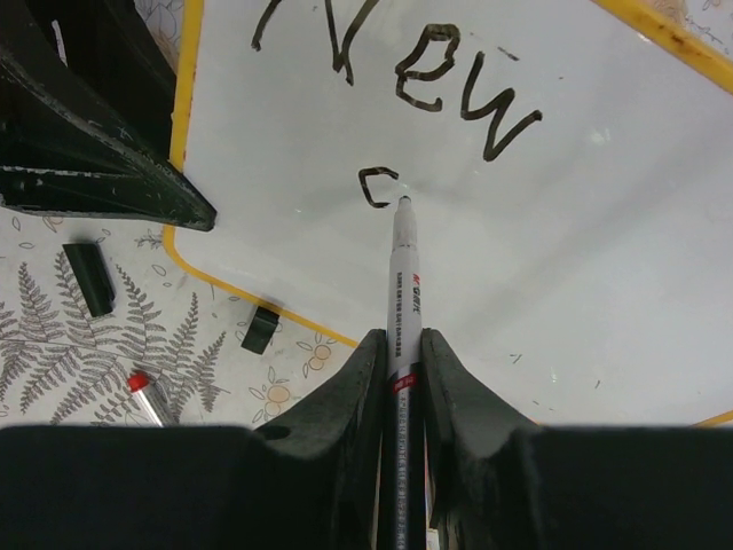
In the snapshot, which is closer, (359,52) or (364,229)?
(359,52)

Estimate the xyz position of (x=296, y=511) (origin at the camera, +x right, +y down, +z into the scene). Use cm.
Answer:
(-0.7, 2.3, 4.8)

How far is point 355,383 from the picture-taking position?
0.101m

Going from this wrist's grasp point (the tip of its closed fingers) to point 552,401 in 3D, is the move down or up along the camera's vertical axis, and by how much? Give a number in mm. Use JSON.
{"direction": "down", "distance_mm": 53}

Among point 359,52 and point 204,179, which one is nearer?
point 359,52

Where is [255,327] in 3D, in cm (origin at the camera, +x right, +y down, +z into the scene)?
(-5.8, 2.8, 26.9)

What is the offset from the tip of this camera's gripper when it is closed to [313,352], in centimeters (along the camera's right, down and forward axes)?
(-4.3, 2.7, 15.7)

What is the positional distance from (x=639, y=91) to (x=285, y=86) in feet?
0.371

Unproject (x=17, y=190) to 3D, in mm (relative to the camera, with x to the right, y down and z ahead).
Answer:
(-139, -34, 208)

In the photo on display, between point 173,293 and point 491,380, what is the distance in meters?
0.189

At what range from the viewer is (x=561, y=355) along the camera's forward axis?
9.59 inches

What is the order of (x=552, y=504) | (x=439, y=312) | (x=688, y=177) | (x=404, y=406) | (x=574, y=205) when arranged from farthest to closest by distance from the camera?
(x=439, y=312) > (x=574, y=205) > (x=688, y=177) > (x=404, y=406) > (x=552, y=504)

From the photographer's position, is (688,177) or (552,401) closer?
(688,177)

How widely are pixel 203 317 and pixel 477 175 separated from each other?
0.188 m

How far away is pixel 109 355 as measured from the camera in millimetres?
291

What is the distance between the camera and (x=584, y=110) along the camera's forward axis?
149 millimetres

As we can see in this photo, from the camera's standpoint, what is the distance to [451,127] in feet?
0.547

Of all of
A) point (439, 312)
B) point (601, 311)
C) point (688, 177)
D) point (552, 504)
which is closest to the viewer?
point (552, 504)

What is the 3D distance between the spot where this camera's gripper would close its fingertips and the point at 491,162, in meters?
0.072

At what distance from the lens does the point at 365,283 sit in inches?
9.54

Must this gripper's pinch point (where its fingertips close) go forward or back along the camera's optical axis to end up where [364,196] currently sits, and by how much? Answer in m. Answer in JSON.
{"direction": "forward", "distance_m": 0.052}

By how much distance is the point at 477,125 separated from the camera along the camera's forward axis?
0.164m

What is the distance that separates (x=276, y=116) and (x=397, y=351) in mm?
102

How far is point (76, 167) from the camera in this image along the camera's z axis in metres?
0.210

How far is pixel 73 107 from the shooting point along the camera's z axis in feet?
0.593

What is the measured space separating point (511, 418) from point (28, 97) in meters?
0.197
